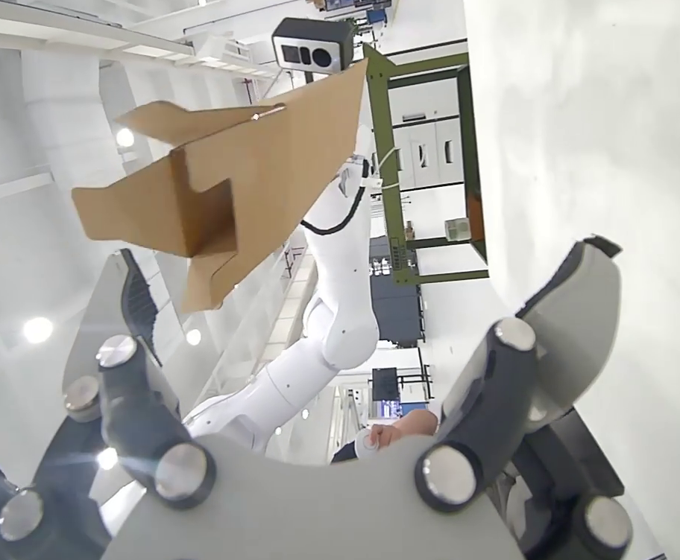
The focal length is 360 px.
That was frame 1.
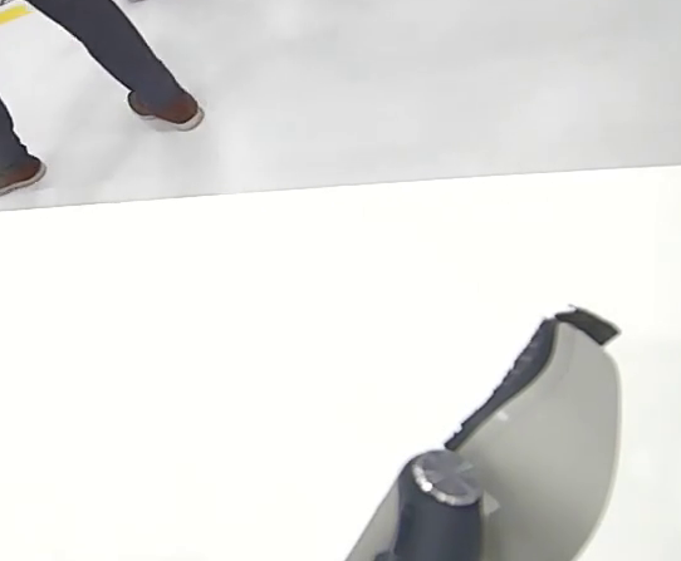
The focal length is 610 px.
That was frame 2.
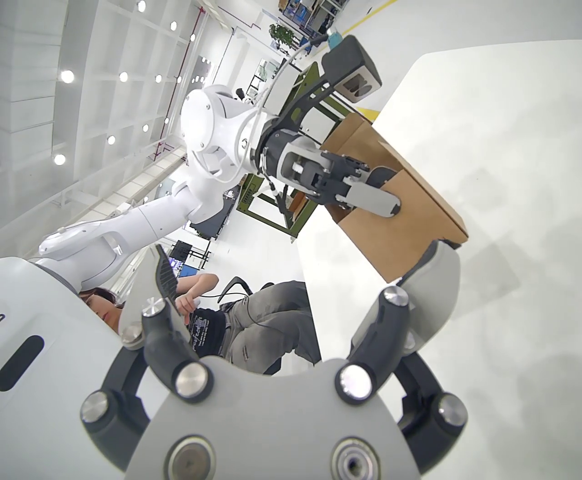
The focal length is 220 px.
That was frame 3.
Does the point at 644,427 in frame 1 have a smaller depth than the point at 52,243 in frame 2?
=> Yes
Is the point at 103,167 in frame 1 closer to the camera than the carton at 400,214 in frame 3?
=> No
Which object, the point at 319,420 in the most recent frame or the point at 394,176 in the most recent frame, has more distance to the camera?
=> point at 394,176 in the most recent frame
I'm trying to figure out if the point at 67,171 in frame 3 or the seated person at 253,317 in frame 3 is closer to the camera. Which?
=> seated person at 253,317 in frame 3
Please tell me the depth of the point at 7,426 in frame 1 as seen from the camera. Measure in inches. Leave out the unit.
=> 138.5
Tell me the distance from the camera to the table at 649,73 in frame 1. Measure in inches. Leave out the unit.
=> 7.7
